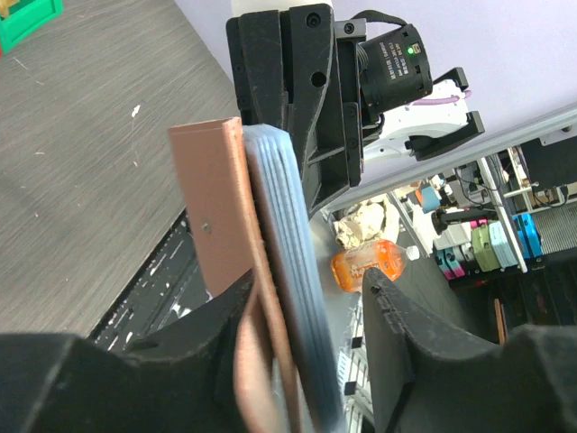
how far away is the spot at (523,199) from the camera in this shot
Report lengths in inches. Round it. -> 183 in or so.
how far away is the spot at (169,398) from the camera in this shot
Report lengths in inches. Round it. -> 2 in or so.
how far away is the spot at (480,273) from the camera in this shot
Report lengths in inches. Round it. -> 185 in or so.
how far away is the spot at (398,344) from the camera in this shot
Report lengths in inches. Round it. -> 3 in or so.
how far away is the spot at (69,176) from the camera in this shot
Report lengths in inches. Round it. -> 19 in or so.
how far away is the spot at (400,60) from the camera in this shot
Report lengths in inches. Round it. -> 11 in or so.
